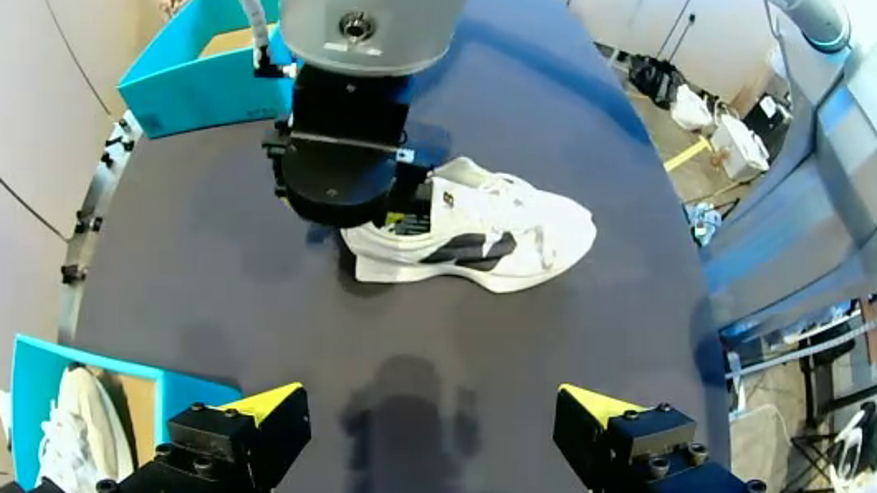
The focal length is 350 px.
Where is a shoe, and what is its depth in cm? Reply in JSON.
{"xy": [500, 234], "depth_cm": 33.4}
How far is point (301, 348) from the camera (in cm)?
35.0
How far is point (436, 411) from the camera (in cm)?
33.5
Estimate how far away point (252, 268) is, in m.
0.382
